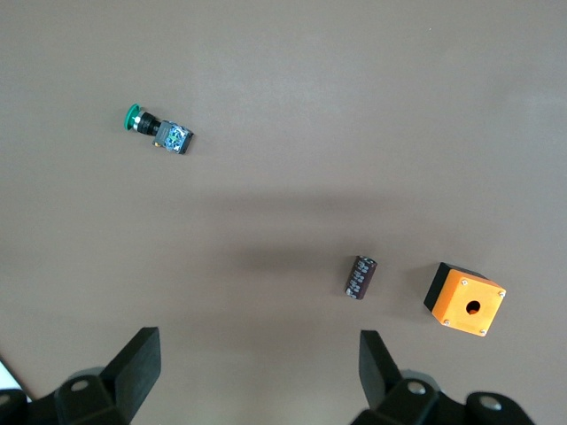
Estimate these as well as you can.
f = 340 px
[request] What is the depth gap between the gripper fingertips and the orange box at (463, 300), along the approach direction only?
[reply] ~311 millimeters.
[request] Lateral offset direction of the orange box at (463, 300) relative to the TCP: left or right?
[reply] Right.
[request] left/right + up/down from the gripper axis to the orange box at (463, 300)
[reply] Right by 268 millimeters, down by 101 millimeters.
